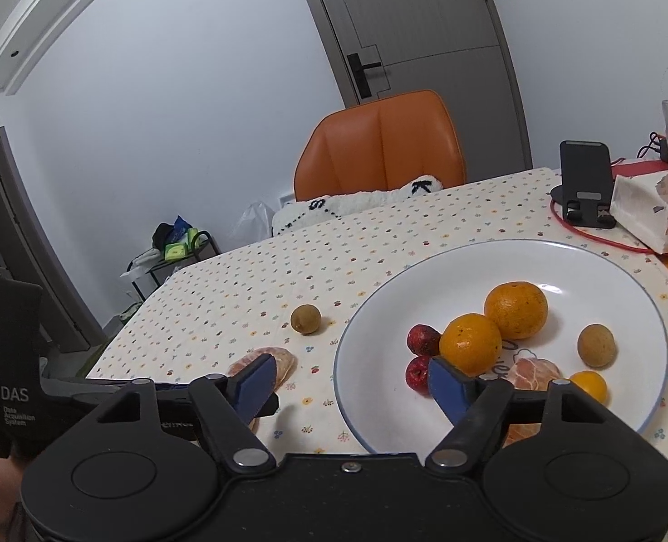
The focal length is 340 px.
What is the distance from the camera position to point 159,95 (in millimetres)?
1583

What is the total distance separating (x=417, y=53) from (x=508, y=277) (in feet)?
5.14

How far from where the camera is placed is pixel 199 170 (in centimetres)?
179.5

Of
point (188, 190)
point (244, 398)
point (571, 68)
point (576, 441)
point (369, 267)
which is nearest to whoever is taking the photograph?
point (576, 441)

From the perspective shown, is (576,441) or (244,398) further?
(244,398)

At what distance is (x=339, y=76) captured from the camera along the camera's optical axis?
1.47 metres

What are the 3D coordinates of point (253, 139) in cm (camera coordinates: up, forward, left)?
(70.2, 168.8, 43.3)

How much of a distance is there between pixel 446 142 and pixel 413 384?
23.22 inches

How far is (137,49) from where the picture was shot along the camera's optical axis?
1433 millimetres

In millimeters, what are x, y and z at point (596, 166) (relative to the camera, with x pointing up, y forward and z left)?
(125, 291, -299)

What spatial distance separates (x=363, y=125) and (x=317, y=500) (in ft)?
2.91

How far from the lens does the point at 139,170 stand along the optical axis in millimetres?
1822

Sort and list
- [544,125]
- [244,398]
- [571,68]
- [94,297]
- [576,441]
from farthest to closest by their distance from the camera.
[94,297] > [544,125] > [571,68] > [244,398] > [576,441]

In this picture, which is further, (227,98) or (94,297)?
(94,297)

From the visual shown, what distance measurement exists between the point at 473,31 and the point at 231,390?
1.82m

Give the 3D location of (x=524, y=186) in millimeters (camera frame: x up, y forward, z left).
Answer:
(125, 424, -274)

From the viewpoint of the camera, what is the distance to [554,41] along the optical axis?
2.749 feet

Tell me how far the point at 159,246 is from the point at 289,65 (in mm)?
1275

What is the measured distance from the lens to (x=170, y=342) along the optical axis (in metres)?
0.39

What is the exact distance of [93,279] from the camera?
2309 millimetres

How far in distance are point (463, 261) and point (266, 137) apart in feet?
5.40

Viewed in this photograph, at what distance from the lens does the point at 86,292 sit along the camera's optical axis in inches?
91.97

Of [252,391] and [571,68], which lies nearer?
[252,391]
